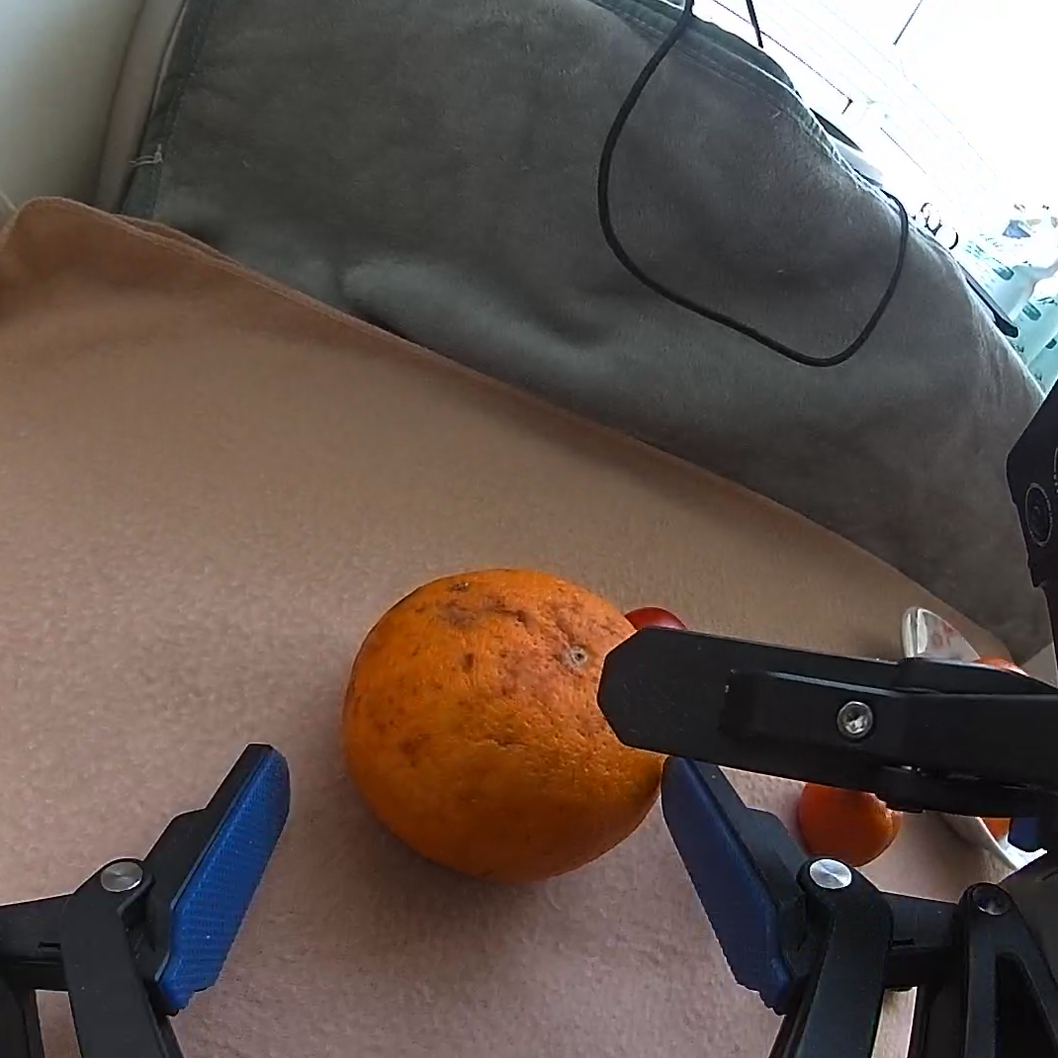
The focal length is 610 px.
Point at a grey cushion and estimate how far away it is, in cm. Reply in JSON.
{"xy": [488, 182], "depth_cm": 20.4}
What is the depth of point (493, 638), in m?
0.11
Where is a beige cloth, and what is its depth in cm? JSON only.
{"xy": [93, 528], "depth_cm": 13.9}
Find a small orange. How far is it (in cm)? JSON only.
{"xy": [849, 825], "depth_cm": 16.3}
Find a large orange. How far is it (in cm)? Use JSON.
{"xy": [498, 726], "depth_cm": 10.3}
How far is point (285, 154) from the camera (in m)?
0.19
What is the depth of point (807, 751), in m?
0.07
